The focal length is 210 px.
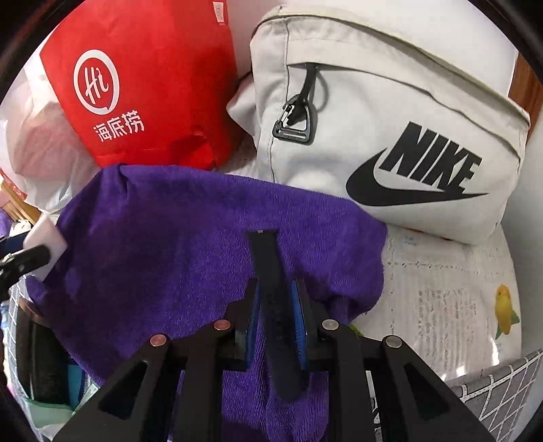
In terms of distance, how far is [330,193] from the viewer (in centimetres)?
16.2

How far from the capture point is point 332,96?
122mm

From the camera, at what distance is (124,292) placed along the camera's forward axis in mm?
153

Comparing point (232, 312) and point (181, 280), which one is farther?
point (181, 280)

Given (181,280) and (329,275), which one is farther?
(181,280)

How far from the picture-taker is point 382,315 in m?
0.14

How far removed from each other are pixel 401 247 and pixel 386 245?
0.02 metres

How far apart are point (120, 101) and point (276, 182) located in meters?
0.18

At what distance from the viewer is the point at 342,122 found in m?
0.13

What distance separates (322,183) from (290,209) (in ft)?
0.11

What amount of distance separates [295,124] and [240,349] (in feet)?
0.48

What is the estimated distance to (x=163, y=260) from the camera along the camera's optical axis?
0.560ft

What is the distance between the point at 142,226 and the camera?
0.629ft

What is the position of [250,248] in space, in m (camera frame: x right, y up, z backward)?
(-0.021, -0.014, -0.172)

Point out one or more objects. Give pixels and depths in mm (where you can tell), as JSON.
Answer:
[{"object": "black watch strap", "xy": [268, 268], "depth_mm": 160}, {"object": "pale grey Nike bag", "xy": [390, 136], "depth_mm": 118}, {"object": "grey checked cloth", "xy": [499, 384]}]

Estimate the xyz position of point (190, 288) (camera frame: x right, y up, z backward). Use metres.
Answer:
(-0.070, -0.046, -0.157)

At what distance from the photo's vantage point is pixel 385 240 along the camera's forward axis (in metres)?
0.17

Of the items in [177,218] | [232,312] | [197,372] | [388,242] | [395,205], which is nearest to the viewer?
[197,372]
